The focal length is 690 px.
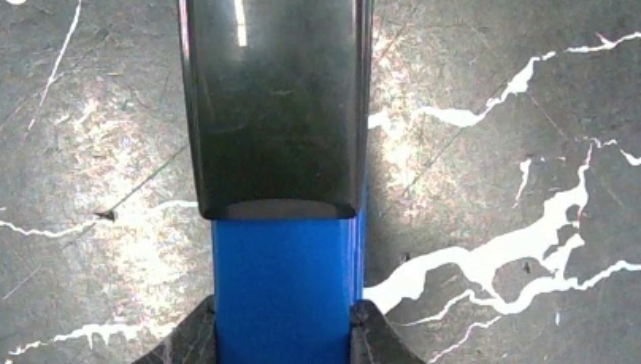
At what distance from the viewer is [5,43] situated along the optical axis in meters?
0.16

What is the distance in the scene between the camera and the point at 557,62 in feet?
0.53

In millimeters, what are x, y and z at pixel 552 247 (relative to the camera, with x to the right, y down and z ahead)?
(56, 16, 165)

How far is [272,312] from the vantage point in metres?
0.12

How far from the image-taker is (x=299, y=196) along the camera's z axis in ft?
0.35

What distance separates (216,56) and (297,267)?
0.120 feet

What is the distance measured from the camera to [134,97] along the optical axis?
6.30 inches

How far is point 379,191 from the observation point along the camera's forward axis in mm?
163

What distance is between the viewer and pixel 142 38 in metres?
0.16

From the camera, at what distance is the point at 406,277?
16.5 cm

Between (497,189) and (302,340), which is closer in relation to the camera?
(302,340)

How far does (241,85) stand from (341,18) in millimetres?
17

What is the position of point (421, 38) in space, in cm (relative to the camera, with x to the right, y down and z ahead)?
(2.3, -3.2, 15.9)

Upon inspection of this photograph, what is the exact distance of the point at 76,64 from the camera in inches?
6.27

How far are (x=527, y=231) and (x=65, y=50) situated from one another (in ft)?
0.38

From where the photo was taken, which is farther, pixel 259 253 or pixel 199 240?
pixel 199 240

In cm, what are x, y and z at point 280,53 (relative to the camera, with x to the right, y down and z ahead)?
(-0.6, -1.8, 10.0)

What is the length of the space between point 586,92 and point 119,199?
112mm

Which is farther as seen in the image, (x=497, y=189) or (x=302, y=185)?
(x=497, y=189)

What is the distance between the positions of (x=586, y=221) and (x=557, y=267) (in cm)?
1.3

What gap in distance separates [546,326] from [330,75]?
99mm
